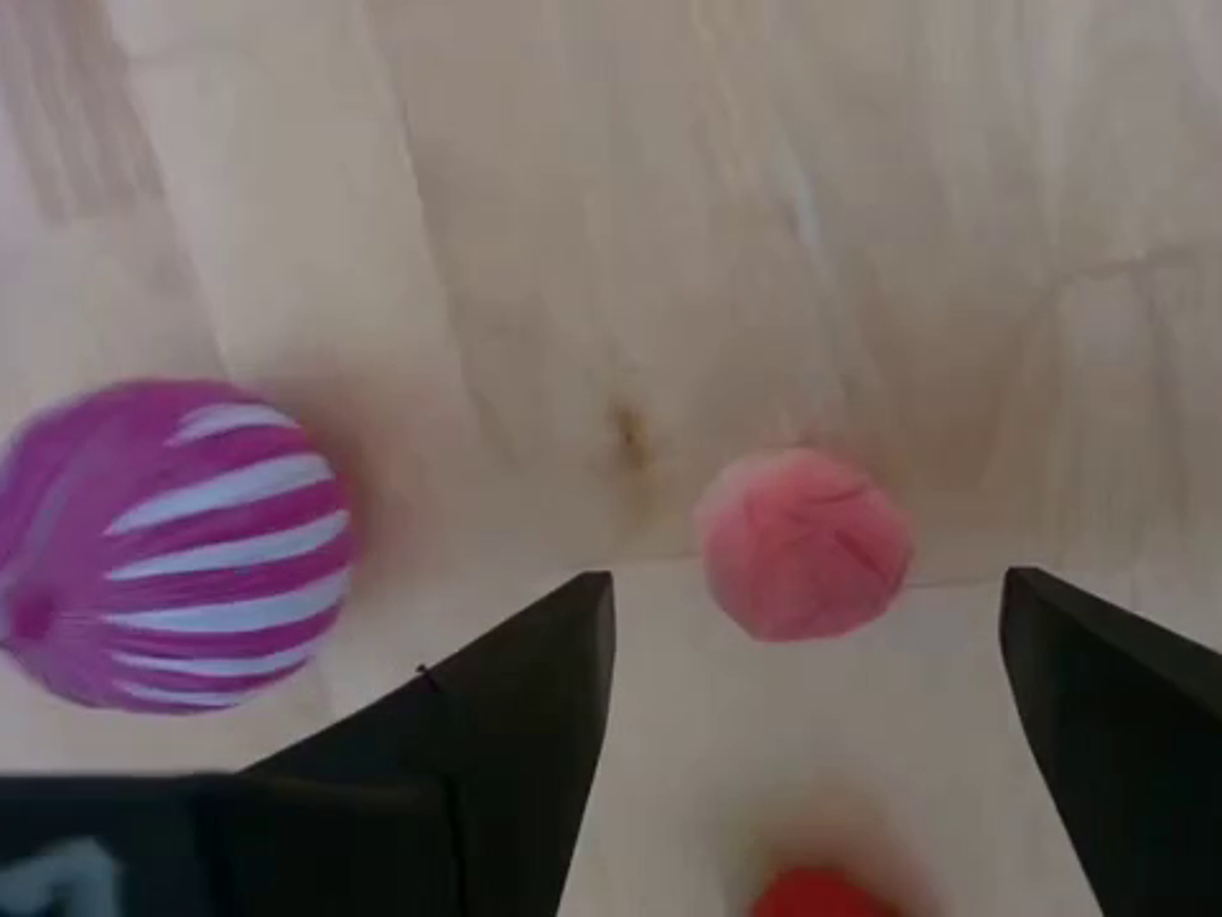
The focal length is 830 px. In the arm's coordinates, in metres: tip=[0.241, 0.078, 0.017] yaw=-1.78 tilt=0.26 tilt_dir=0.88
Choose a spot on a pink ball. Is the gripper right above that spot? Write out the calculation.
Pink ball: at (798, 543)
Spot straight below the gripper: (809, 590)
Gap right in the image ≈ -0.002 m
Gap up in the image ≈ 0.006 m
Image right, in the arm's axes = (cos(yaw), sin(yaw)) = (cos(-1.78), sin(-1.78)) = (-0.208, -0.978)
Image up, in the arm's axes = (-sin(yaw), cos(yaw)) = (0.978, -0.208)
Move = gap right × image right + gap up × image up = -0.002 × (-0.208, -0.978) + 0.006 × (0.978, -0.208) = (0.006, 0.001) m
Goal = tip + move = (0.241, 0.078) + (0.006, 0.001) = (0.247, 0.079) m
Length of the move = √(0.006² + 0.001²) = 0.006 m
Lined up (within 0.02 m)? 0.006 < 0.02, so yes
